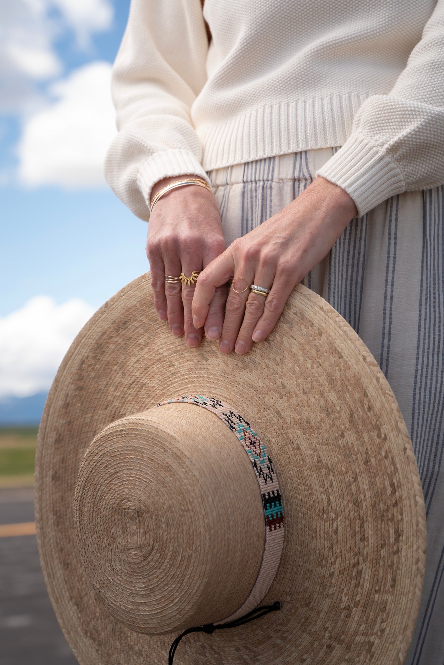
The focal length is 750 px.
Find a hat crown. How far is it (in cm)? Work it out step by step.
Pixel: (168, 519)
Endpoints: (160, 408), (178, 629)
Size in pixels = sqrt((178 - 160)**2 + (629 - 408)**2) = 222 px
Real size ~ 17.5 cm
Depth = focal length * real size / size in pixels = 750 * 17.5 / 222 = 59.1 cm
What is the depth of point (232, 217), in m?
0.708
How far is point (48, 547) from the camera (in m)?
0.739
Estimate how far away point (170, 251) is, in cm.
67.8
